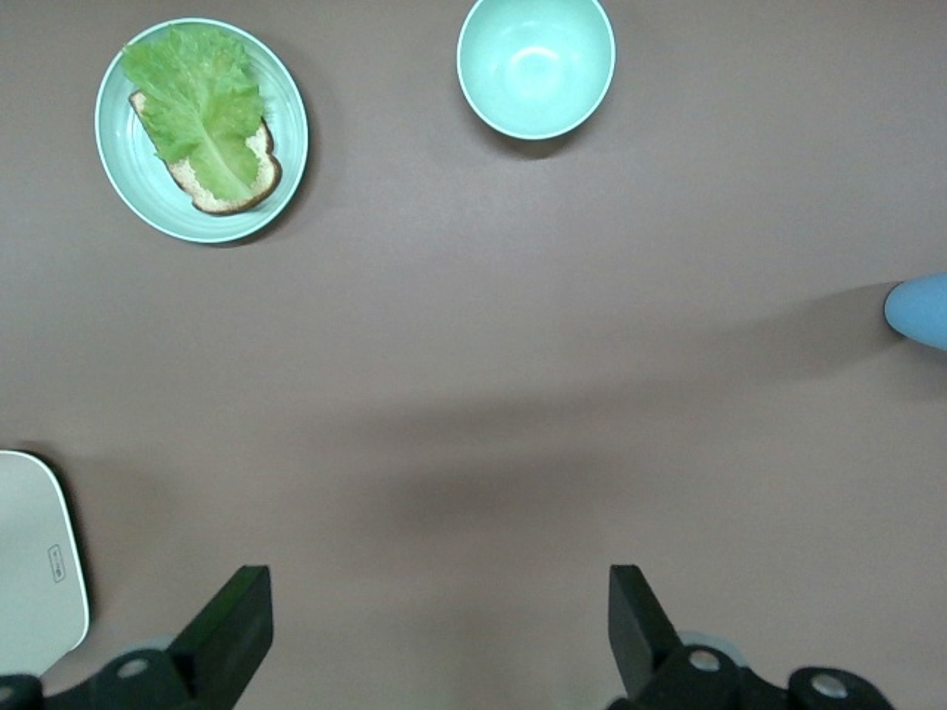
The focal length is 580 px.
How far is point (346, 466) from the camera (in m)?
0.599
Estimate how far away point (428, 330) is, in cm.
57.4
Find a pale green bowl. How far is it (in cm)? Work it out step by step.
Position in the image: (534, 58)
Opposite edges: (457, 69), (613, 69)
Apparent size = 613 - 457 = 156 px
Actual size ~ 13.5 cm
Depth = focal length * actual size / apparent size = 580 * 13.5 / 156 = 50.2 cm
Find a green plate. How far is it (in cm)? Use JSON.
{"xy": [139, 176], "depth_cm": 54.6}
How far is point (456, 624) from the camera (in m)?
0.626
